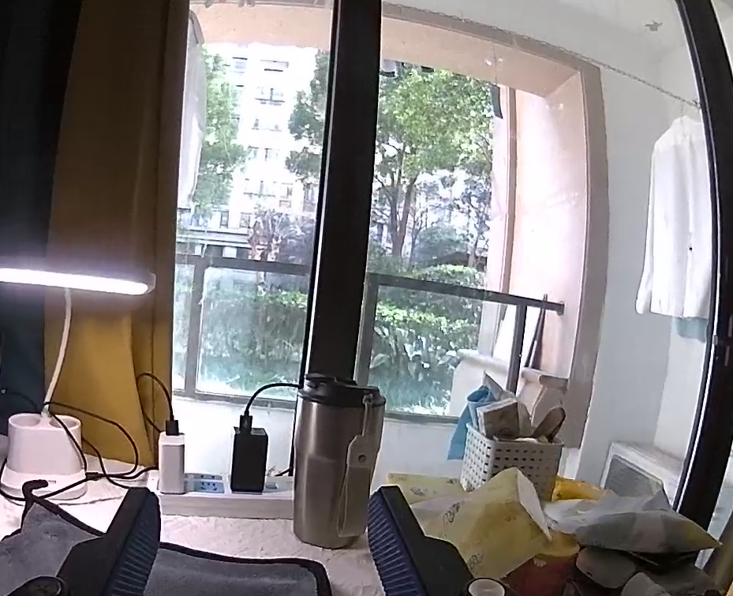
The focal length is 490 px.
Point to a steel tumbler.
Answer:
[337,460]

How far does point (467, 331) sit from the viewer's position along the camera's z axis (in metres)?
2.472

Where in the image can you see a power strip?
(222, 488)

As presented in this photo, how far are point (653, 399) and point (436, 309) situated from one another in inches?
50.82

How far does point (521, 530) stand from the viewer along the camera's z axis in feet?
1.049

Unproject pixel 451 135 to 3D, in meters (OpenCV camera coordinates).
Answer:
(0.487, -0.881, 2.529)

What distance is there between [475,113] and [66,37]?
7.666ft

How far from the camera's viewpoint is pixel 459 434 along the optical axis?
59.5cm

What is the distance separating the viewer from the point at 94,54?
475mm

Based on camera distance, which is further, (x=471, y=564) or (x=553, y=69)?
(x=553, y=69)

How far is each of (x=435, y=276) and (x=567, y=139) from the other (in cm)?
105.6

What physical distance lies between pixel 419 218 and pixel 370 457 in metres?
2.171

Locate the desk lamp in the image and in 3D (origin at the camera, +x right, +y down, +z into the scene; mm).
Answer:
(48, 452), at (-359, 171, 448)

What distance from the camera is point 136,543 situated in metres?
0.082

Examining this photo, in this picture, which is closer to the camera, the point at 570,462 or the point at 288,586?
the point at 288,586

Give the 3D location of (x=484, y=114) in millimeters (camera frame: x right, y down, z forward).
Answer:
(682, -1012, 2506)

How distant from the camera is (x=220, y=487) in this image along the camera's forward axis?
1.611 ft

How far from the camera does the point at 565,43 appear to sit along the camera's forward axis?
6.331 ft

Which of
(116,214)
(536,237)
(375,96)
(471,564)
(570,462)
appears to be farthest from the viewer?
(536,237)

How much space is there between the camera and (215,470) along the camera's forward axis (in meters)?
0.618
